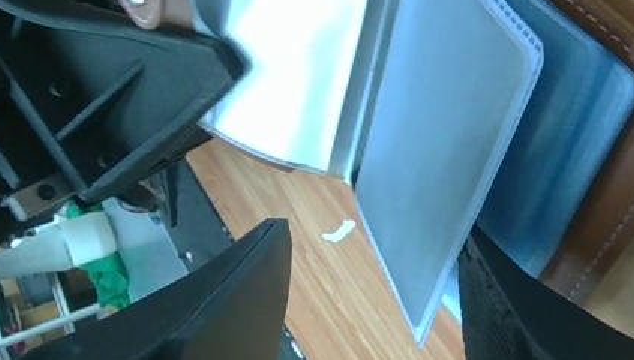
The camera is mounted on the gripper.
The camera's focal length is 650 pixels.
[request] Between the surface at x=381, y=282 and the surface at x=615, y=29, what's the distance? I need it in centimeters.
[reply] approx 14.2 centimeters
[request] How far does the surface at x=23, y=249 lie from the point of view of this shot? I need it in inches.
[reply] Approximately 36.1 inches.
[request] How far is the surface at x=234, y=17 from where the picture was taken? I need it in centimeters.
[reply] Estimated at 17.6 centimeters.
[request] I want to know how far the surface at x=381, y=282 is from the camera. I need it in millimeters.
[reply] 232 millimeters, roughly.
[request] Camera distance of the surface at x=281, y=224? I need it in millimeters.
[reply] Around 140 millimeters.
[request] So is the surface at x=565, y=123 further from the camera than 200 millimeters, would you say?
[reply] no
